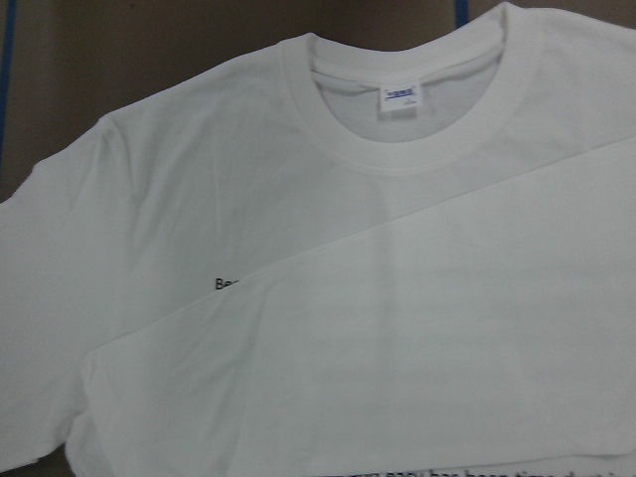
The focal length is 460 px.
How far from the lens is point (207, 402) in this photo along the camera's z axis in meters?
0.339

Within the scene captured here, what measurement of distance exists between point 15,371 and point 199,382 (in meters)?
0.156

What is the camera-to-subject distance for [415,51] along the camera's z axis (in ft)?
1.158

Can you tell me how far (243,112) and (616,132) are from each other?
275 mm

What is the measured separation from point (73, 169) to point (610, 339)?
425 millimetres

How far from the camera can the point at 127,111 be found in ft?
1.257

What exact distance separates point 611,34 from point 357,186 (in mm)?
216

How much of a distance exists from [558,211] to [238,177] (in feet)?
0.775

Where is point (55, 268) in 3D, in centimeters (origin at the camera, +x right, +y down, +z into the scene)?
(-21.5, 2.6, 37.4)

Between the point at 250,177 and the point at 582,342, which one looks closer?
the point at 582,342

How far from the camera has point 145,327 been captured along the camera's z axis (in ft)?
1.164

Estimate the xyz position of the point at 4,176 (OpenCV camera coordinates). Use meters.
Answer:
(-0.271, -0.052, 0.395)

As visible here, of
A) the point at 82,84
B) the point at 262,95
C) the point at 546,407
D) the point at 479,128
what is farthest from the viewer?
the point at 82,84

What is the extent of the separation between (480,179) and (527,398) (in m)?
0.153

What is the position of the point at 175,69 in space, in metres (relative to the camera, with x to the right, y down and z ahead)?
(-0.121, -0.141, 0.385)

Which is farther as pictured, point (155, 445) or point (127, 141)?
point (127, 141)

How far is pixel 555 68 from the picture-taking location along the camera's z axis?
0.336 metres

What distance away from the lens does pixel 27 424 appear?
14.10 inches

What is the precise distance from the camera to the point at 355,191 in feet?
1.128

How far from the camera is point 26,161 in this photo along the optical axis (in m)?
0.394

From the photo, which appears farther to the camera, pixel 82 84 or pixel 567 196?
pixel 82 84

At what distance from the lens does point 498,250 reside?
1.058 ft

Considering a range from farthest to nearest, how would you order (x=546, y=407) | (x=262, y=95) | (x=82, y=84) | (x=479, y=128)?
(x=82, y=84), (x=262, y=95), (x=479, y=128), (x=546, y=407)
